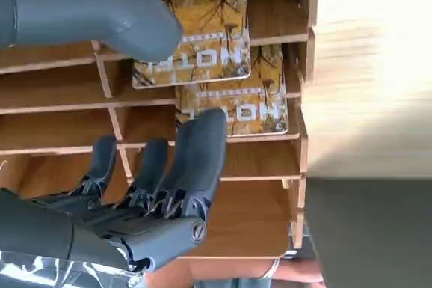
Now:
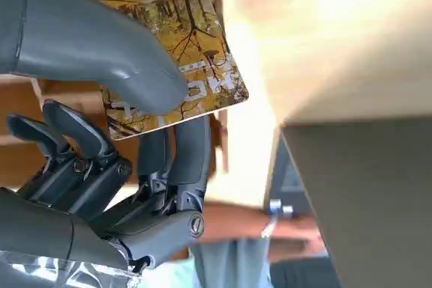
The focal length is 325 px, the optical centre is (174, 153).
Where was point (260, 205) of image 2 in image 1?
hidden
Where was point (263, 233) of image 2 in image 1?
[264, 275]
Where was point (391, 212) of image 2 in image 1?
[400, 285]
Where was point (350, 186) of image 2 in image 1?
[360, 253]
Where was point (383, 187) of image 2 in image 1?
[391, 256]
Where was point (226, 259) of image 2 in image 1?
out of view
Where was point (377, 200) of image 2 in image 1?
[386, 270]
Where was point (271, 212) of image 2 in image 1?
hidden
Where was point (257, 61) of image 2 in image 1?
hidden
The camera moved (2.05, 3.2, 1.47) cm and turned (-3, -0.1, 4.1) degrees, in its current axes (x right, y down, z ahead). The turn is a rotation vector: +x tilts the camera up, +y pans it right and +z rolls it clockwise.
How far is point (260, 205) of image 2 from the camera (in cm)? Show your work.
Same point in image 1: hidden, so can't triangulate
Depth by eye ≈ 58.9 cm
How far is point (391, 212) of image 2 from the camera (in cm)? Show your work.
Same point in image 1: (400, 285)
Lens distortion: small
Without the rotation = (400, 285) rotated by (3, 0.1, -4.1) degrees = (405, 250)
Disparity in y = 250 − 212 = 38 px
Pixels from centre = 250 − 153 = 97 px
Depth = (focal length × move down − pixels from centre × move ahead) / disparity = (325 × 3.2 − 97 × 1.47) / 38 = (1040 − 142.59) / 38 = 897.41 / 38 = 23.6 cm
